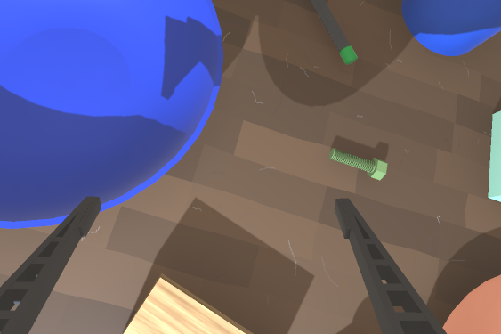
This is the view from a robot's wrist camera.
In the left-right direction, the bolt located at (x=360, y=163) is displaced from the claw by 0.089 m right.
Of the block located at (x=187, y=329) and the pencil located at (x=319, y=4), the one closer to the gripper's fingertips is the block.
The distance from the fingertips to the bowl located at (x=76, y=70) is 0.140 m.
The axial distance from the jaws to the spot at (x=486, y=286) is 0.031 m.
